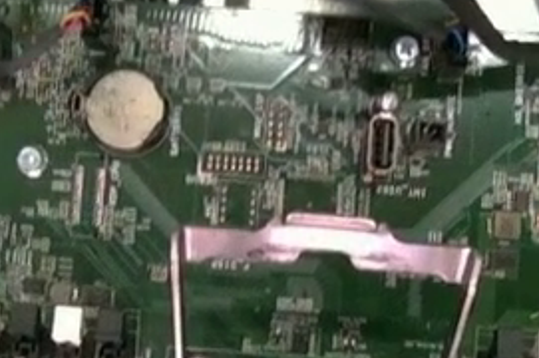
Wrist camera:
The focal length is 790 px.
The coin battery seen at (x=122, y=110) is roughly two centimetres across.
